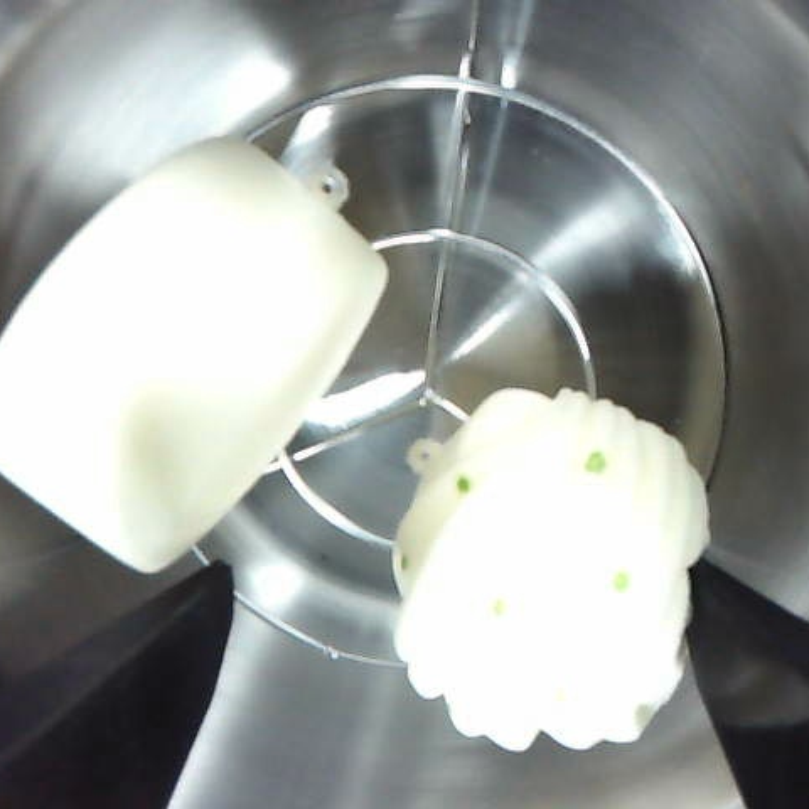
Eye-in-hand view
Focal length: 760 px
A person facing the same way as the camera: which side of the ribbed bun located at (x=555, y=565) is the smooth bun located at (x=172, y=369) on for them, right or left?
left
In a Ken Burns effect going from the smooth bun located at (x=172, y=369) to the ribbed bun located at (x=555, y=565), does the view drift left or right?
right
